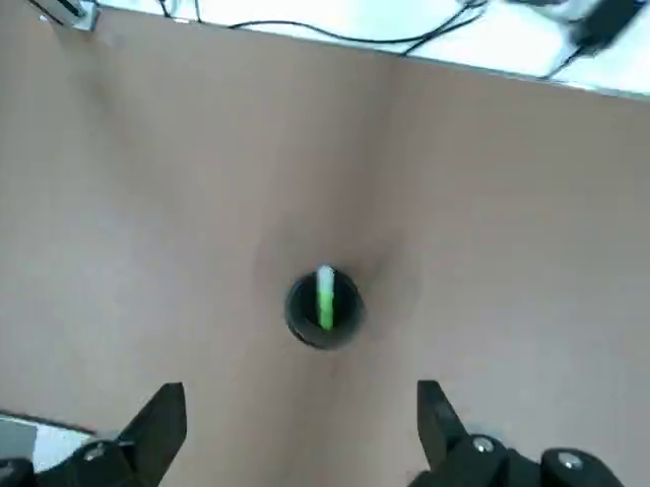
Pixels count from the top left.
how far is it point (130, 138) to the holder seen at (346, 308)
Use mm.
Close to 392 mm.
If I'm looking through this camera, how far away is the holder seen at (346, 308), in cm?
That's 49.2 cm.
